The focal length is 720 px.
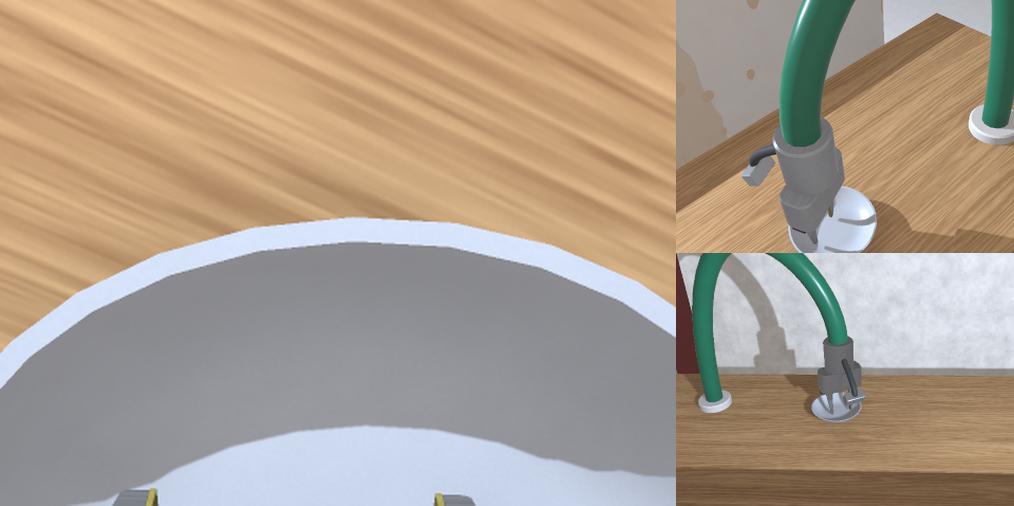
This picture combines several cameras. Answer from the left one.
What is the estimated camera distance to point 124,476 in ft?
0.40

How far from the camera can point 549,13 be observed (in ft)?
0.32

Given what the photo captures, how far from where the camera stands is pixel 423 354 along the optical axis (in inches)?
4.45

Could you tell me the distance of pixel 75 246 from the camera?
0.359 ft

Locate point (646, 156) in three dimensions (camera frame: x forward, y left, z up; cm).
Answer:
(10.6, -4.4, 1.4)

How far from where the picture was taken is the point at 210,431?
119mm

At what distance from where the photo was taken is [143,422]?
0.380 feet

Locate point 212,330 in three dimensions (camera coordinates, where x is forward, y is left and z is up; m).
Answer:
(0.105, 0.019, -0.011)

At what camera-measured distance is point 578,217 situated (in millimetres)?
110

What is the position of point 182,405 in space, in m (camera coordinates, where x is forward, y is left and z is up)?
(0.116, 0.026, -0.025)

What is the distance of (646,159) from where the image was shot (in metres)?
0.11

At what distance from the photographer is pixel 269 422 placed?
4.67 inches
